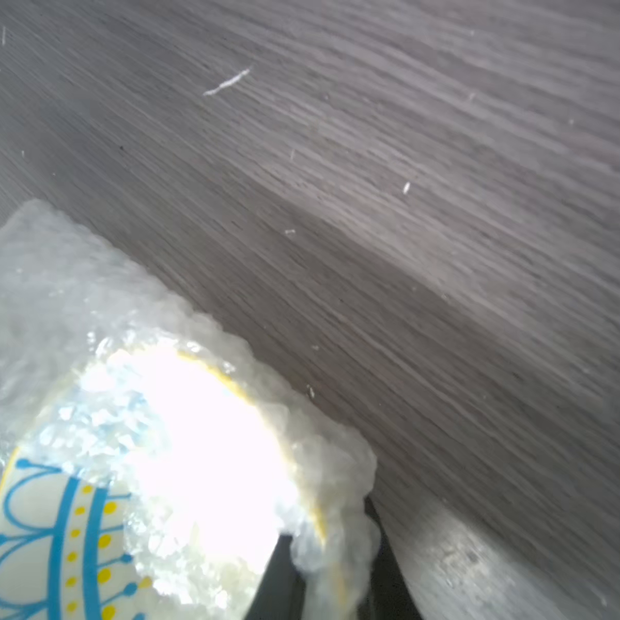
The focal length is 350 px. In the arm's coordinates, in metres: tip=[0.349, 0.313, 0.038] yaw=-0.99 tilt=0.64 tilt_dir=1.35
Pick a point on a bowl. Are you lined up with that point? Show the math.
Bowl: pixel (57, 536)
Going straight down, the gripper lands at: (372, 476)
Gap right in the image ≈ -0.099 m
Gap up in the image ≈ -0.023 m
Image right, in the arm's axes = (cos(yaw), sin(yaw)) = (cos(-0.99), sin(-0.99)) = (0.549, -0.836)
Image up, in the arm's axes = (-sin(yaw), cos(yaw)) = (0.836, 0.549)
Move = gap right × image right + gap up × image up = -0.099 × (0.549, -0.836) + (-0.023) × (0.836, 0.549) = (-0.074, 0.070) m
Target = tip + move = (0.349, 0.313) + (-0.074, 0.070) = (0.275, 0.383) m
Distance to move = √((-0.074)² + 0.070²) = 0.102 m
Lined up (within 0.02 m)? 0.102 ≥ 0.02, so no
